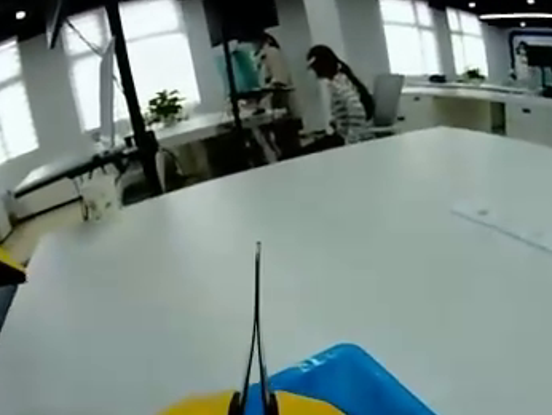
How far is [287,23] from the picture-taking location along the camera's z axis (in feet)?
14.002

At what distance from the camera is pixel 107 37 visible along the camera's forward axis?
344.7 centimetres

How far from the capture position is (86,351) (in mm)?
241

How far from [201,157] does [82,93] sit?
6.947 ft

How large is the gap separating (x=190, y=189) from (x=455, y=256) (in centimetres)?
52.3

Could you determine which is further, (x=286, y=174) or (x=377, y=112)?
(x=377, y=112)

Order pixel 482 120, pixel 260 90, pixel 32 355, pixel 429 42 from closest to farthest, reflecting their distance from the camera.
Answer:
pixel 32 355 < pixel 260 90 < pixel 482 120 < pixel 429 42

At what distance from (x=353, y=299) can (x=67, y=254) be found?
43.0 cm

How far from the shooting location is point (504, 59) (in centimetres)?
549.1

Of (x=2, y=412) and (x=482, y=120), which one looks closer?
(x=2, y=412)

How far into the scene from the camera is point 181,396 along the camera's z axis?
195 millimetres

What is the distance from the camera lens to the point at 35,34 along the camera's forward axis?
2.987m

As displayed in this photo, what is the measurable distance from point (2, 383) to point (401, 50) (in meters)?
5.866

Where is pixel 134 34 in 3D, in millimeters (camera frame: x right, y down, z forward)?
(-1733, -2239, 3597)

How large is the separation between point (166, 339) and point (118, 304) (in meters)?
0.090

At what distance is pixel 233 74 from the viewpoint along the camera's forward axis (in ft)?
5.710

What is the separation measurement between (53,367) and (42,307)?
0.414 ft

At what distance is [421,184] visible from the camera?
51.7 centimetres

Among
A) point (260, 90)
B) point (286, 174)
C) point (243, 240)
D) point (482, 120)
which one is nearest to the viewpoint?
point (243, 240)

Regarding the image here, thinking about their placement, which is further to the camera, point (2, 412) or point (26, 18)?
point (26, 18)

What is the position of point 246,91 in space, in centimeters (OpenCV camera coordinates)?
(-15.2, -63.0, 174.9)

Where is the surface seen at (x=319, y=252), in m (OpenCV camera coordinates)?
(0.047, 0.049, 0.358)

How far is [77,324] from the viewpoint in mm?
280
